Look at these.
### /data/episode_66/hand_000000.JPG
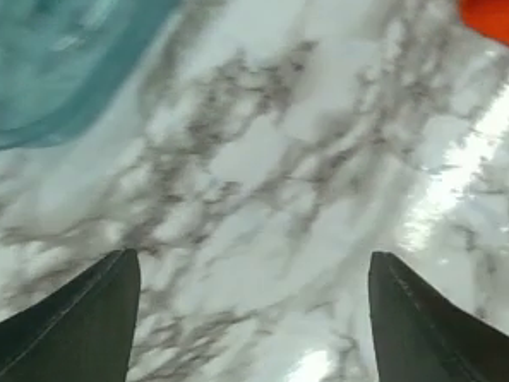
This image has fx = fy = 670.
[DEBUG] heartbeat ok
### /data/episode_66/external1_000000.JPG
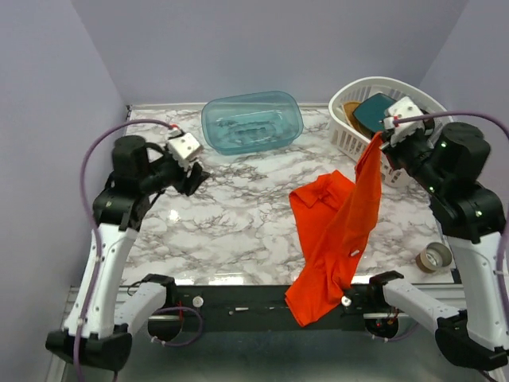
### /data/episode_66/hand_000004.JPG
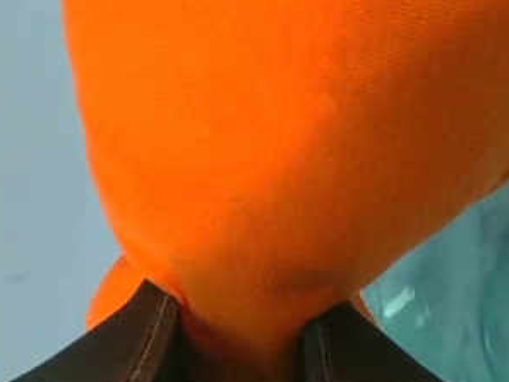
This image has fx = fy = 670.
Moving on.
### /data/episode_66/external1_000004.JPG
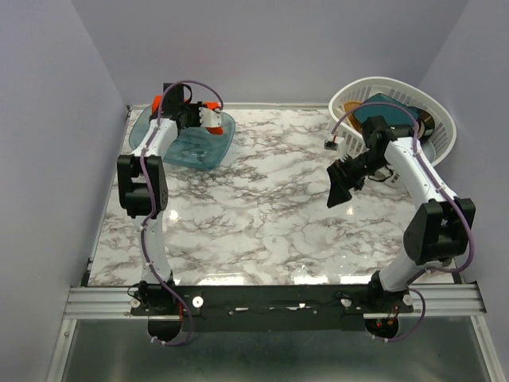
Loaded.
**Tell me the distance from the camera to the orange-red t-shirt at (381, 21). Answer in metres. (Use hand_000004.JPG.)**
0.080 metres

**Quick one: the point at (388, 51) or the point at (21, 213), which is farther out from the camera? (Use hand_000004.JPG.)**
the point at (21, 213)

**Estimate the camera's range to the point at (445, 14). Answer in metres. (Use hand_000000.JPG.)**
0.480 metres

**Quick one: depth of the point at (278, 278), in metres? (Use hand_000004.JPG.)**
0.097 metres

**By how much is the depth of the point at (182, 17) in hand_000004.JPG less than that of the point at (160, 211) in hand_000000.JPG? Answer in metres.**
0.388 metres

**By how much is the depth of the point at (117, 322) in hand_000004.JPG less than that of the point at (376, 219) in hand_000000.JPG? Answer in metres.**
0.342 metres

